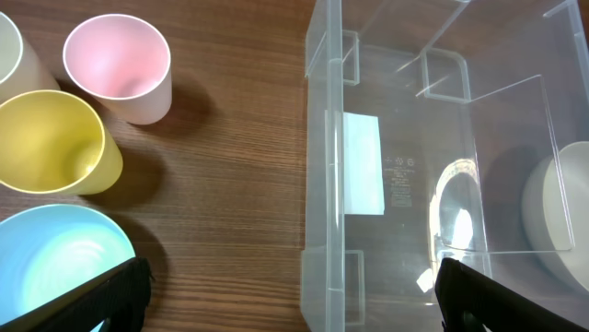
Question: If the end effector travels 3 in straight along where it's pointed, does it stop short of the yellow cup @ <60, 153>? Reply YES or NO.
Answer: YES

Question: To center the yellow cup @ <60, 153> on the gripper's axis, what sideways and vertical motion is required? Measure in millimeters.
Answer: 215 mm to the left and 36 mm down

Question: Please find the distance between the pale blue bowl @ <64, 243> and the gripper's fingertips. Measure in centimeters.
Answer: approximately 27.2 cm

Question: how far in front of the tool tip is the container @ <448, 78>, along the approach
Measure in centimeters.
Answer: approximately 36.0 cm

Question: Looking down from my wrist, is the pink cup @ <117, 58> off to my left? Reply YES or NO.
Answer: YES

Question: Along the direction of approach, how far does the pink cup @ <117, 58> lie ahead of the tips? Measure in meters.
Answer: approximately 0.221 m

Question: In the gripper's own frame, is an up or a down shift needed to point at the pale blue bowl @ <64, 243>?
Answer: down

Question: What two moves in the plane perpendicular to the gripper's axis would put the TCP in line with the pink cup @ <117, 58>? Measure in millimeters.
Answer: 166 mm to the left and 41 mm up

